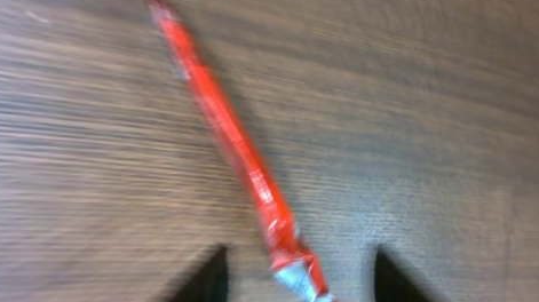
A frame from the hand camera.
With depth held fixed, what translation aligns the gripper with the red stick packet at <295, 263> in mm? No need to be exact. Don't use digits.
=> left by two millimetres, then down by fifty-six millimetres
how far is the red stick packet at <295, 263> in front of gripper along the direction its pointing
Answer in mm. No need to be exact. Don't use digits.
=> fifty-five millimetres
